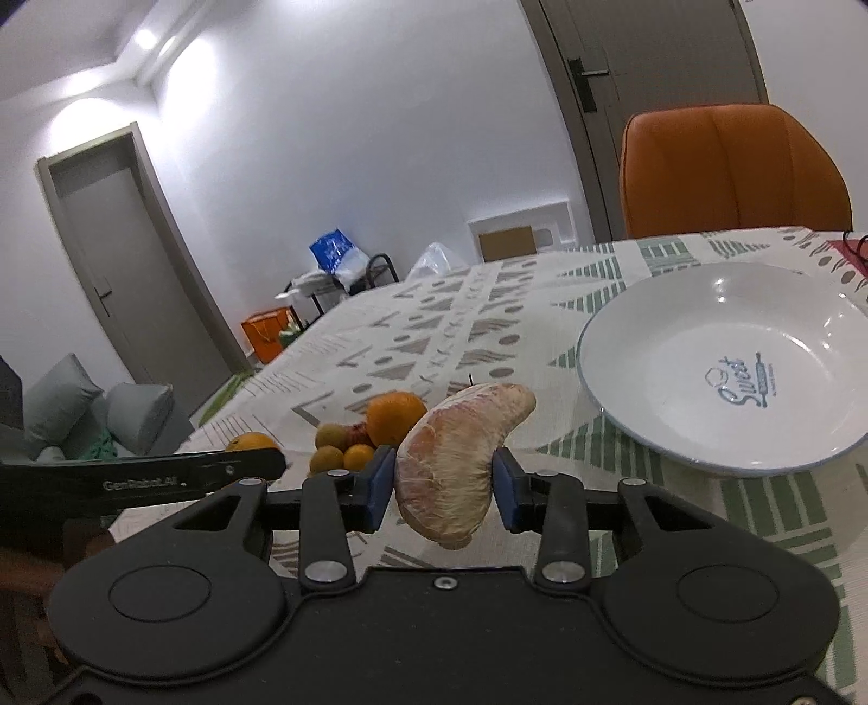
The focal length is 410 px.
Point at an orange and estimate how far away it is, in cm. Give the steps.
Pixel: (393, 415)
Opposite edges: (371, 439), (410, 392)
Size in the image = √((410 - 371)² + (439 - 392)²) = 61 px
Real size ≈ 4.1 cm
Distance = focal length × real size / size in the image = 410 × 4.1 / 61 = 27.6 cm
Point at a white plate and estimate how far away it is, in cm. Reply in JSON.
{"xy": [731, 368], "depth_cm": 21.6}
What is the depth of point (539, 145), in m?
1.461
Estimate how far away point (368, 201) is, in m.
1.869
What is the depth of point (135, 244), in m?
2.010
